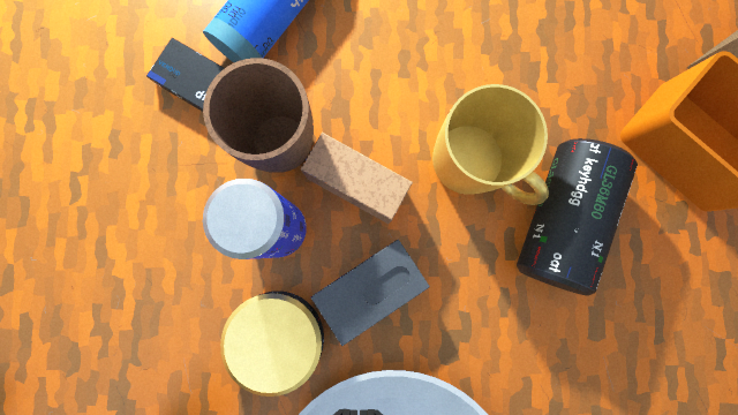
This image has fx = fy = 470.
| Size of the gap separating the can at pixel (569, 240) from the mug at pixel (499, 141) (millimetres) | 7mm |
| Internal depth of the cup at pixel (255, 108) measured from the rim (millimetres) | 102mm |
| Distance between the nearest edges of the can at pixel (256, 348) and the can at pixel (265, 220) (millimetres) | 30mm |
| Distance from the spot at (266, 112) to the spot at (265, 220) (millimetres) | 160mm |
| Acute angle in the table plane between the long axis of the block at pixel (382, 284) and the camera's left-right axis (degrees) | 33 degrees |
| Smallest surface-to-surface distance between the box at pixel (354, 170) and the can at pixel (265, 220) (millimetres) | 27mm |
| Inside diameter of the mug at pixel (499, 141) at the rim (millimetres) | 73mm |
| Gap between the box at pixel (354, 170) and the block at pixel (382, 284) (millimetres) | 16mm |
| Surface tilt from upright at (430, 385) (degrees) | 43 degrees |
